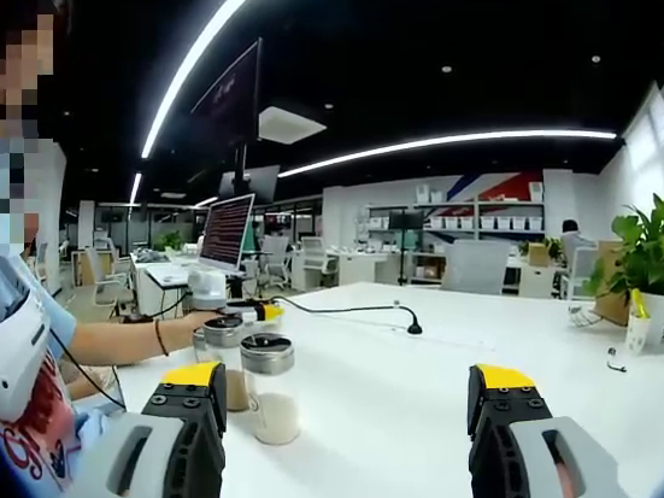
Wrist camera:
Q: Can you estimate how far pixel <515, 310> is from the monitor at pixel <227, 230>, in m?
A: ~1.0 metres.
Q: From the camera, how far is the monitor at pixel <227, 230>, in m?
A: ~0.8 metres.
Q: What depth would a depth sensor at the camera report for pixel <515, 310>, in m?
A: ~0.7 metres.
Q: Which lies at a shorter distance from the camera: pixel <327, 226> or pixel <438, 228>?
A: Pixel <438, 228>.
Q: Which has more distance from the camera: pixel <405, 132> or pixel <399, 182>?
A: Pixel <399, 182>.
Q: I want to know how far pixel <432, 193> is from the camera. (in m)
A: ~5.2 metres.
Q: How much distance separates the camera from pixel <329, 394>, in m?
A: ~0.3 metres.
